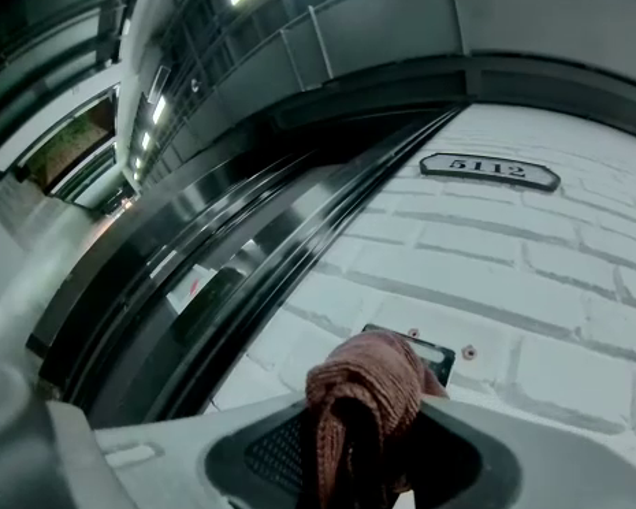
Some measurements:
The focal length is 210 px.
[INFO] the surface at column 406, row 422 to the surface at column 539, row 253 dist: 23.3 cm
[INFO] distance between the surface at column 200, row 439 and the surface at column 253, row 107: 285.3 cm
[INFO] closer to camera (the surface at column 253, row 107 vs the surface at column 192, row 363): the surface at column 192, row 363
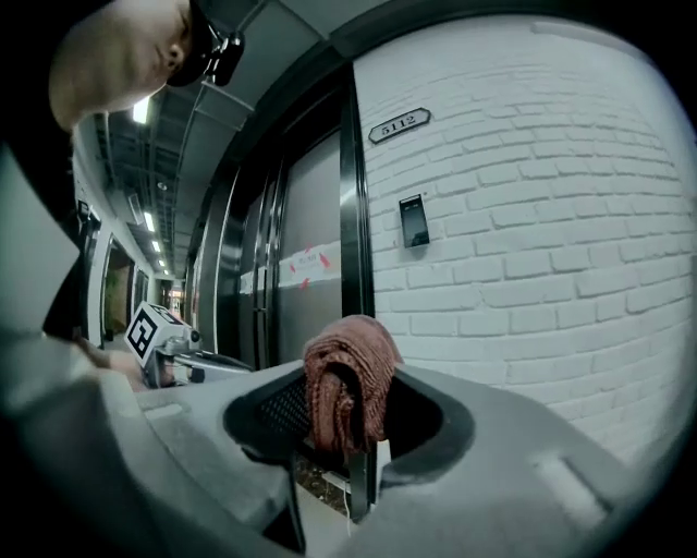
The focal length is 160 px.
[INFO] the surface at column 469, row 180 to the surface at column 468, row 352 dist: 46.6 cm
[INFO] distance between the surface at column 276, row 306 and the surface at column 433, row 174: 122.1 cm
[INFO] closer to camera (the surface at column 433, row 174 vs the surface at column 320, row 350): the surface at column 320, row 350
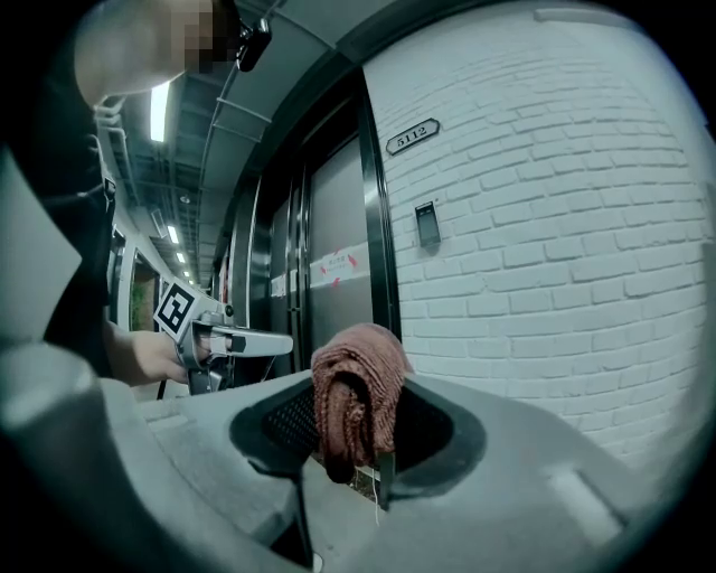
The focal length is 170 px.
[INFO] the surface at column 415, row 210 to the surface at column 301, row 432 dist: 65.3 cm
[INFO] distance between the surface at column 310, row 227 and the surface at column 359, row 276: 76.8 cm
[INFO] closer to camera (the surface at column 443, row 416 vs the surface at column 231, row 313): the surface at column 443, row 416
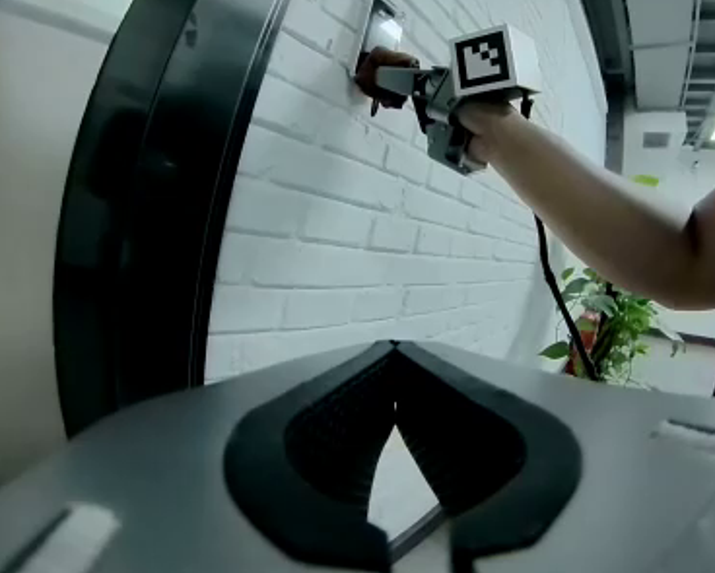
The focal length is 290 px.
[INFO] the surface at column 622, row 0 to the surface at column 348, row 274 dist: 321.0 cm
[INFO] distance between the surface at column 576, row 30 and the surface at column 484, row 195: 189.0 cm
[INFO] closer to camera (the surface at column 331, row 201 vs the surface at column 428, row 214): the surface at column 331, row 201
